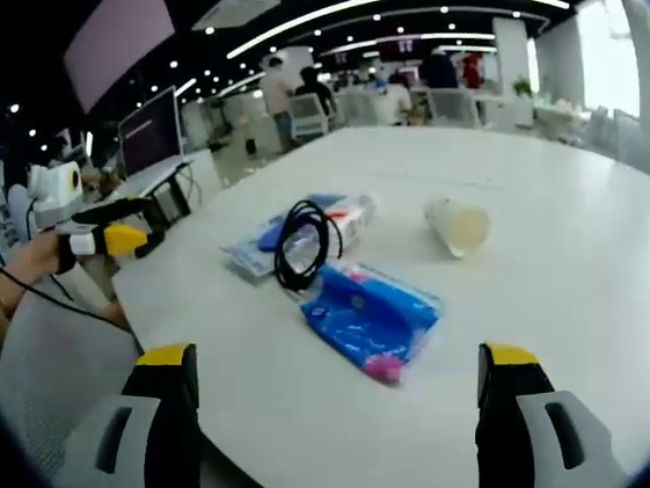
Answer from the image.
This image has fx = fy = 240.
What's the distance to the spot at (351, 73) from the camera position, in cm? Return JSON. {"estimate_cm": 279}
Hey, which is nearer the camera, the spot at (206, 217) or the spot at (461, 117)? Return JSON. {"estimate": "spot at (206, 217)"}
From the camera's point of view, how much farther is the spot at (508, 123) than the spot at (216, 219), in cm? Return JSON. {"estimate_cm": 140}
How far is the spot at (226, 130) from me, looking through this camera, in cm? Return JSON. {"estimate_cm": 476}
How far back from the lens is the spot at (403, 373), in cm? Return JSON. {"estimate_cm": 18}
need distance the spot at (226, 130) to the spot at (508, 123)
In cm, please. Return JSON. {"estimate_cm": 524}
